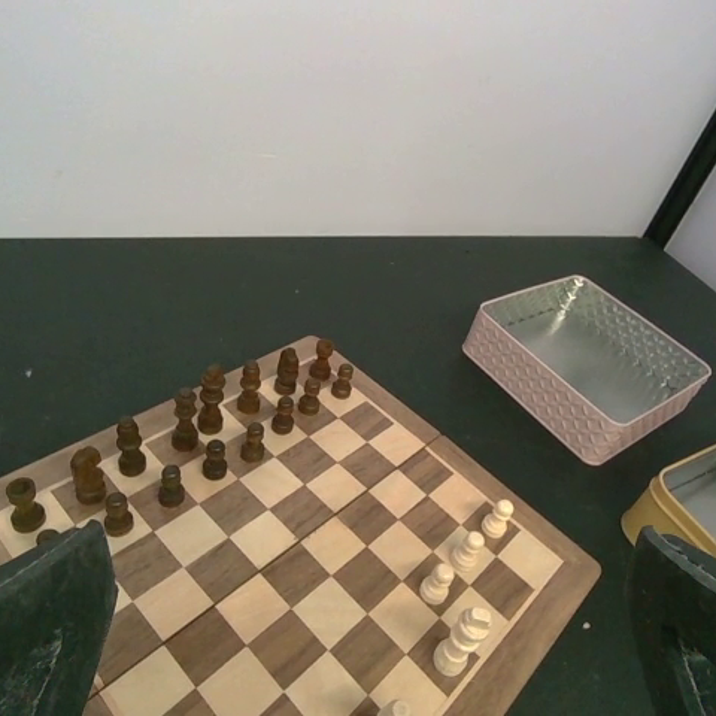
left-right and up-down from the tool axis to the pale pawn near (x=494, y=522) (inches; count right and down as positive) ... [+3.0, +7.3]
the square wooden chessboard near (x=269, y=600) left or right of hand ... left
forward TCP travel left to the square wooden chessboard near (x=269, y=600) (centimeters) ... 16.0
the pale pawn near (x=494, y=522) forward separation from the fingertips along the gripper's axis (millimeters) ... 226
